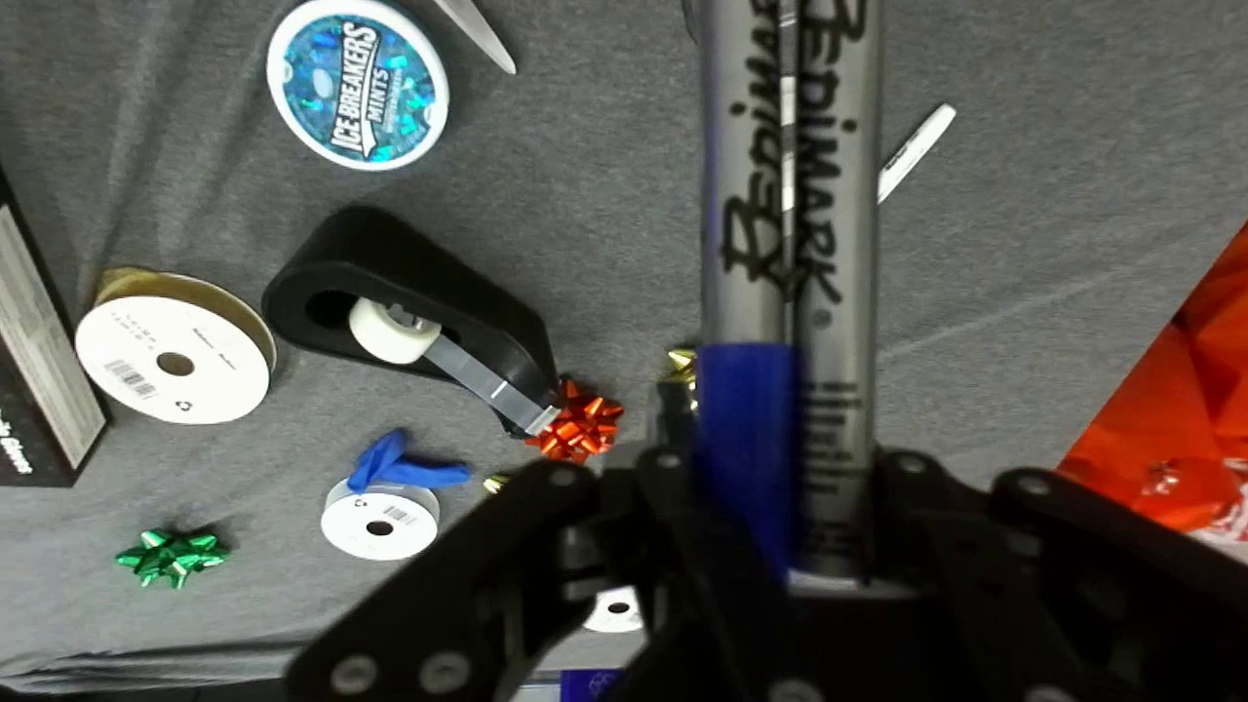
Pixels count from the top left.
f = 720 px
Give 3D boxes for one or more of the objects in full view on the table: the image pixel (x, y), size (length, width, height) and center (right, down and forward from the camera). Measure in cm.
black tape dispenser: [365, 287], [15.3, 5.6, 6.6], [-10.3, -2.0, 38.8] cm

